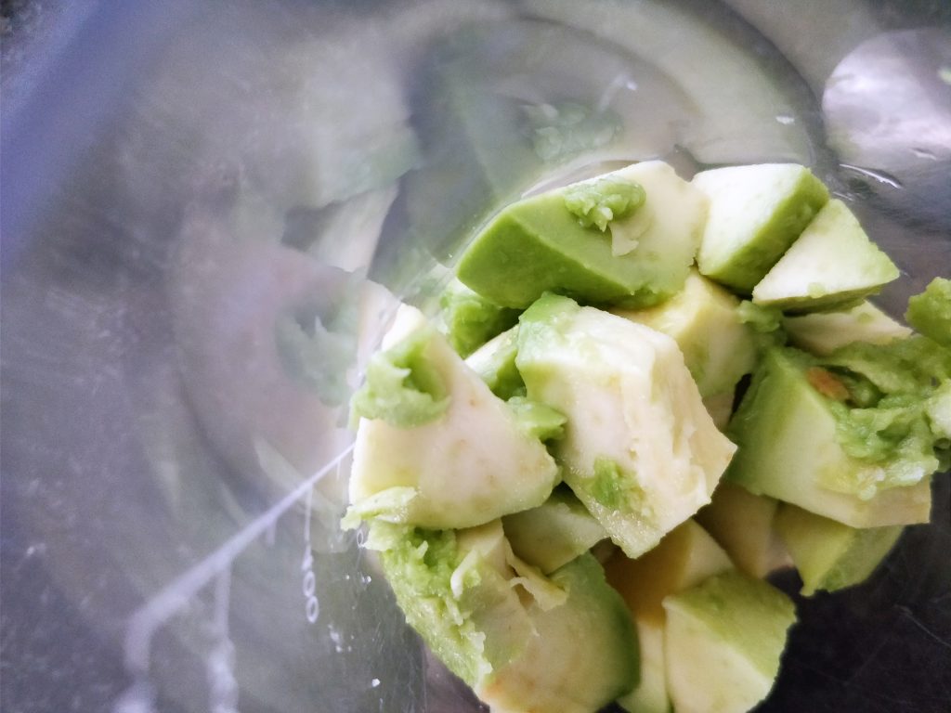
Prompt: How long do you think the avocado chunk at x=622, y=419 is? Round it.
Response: 3 cm.

